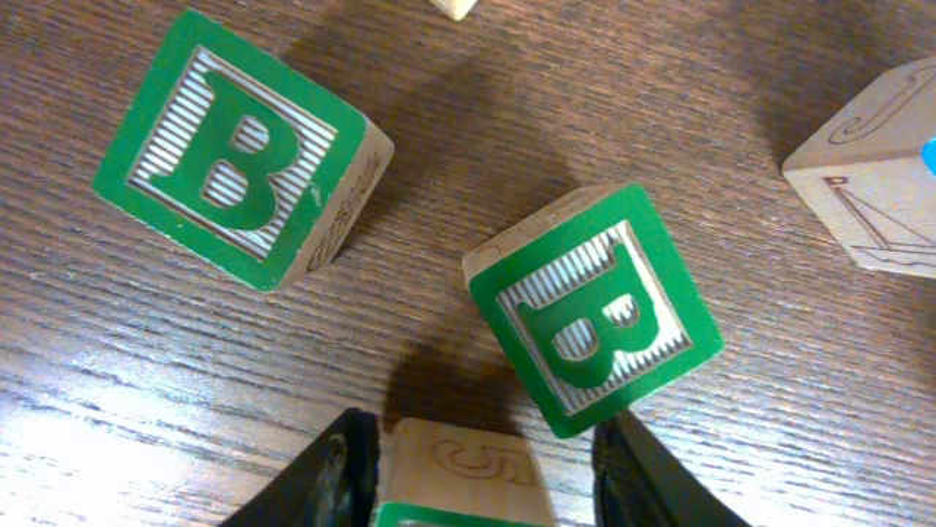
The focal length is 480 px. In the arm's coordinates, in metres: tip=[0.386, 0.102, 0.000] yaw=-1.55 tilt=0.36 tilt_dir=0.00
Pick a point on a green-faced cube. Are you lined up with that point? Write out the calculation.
Green-faced cube: pixel (249, 158)
Where the gripper would land: (463, 432)
Offset right in the picture ≈ -0.031 m
Offset up in the picture ≈ 0.051 m
Picture right, in the arm's axes = (cos(yaw), sin(yaw)) = (cos(-1.55), sin(-1.55)) = (0.021, -1.000)
Picture up, in the arm's axes = (-sin(yaw), cos(yaw)) = (1.000, 0.021)
Move = offset right × picture right + offset up × picture up = -0.031 × (0.021, -1.000) + 0.051 × (1.000, 0.021) = (0.050, 0.032) m
New position = tip + move = (0.386, 0.102) + (0.050, 0.032) = (0.436, 0.134) m
Length of the move = √(0.050² + 0.032²) = 0.059 m
Lined up (within 0.02 m)? 0.059 ≥ 0.02, so no
